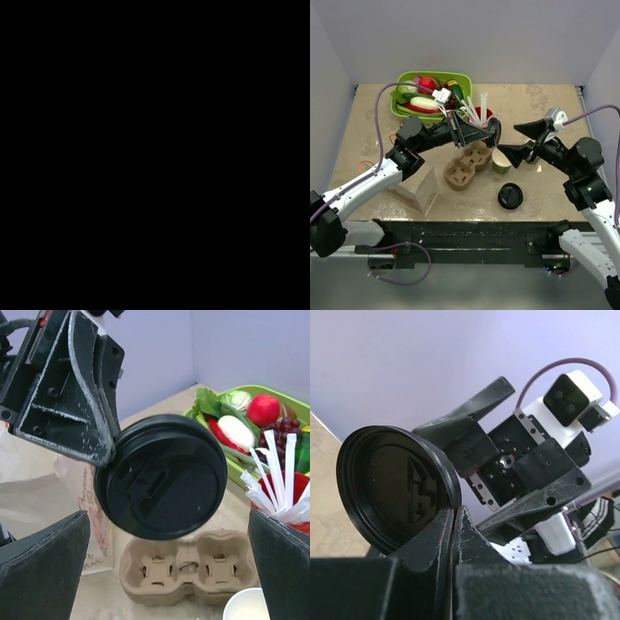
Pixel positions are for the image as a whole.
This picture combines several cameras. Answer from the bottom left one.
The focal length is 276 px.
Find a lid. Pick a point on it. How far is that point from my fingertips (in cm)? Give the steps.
Where the fingertips would meet: pixel (168, 515), depth ≈ 14.9 cm
Lid: pixel (161, 476), depth ≈ 16.9 cm
Forward = object depth − fingertip depth = 16.9 − 14.9 = 2.0 cm
Right of the fingertips ≈ -0.4 cm
Down from the fingertips ≈ -2.1 cm
Straight-line distance = √(forward² + right² + down²) = √(2.0² + (-0.4)² + (-2.1)²) = 2.9 cm
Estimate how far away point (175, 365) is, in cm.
93.4
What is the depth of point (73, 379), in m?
0.20
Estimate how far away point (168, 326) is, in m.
0.84
